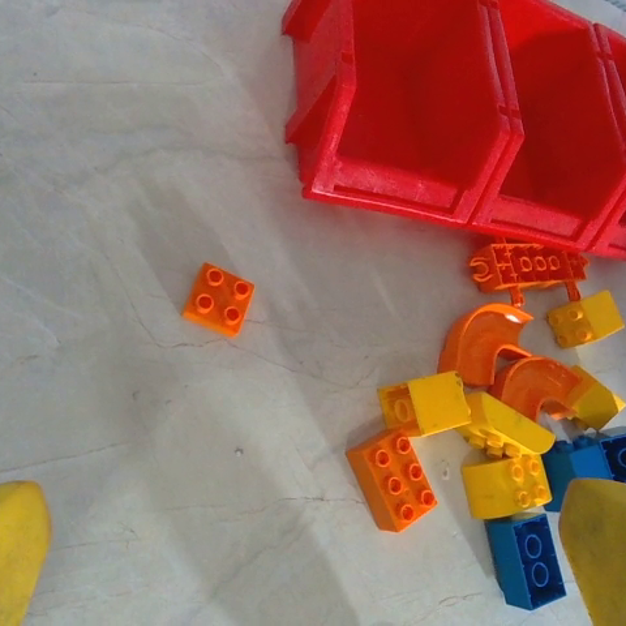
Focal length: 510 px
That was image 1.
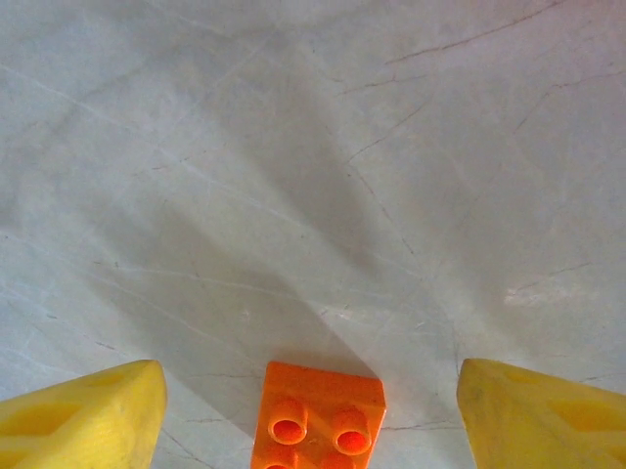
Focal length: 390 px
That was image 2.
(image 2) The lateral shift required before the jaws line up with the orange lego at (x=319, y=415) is 0.002 metres right.
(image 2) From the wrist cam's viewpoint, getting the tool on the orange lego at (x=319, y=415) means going down.
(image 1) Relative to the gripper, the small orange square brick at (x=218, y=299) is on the left.
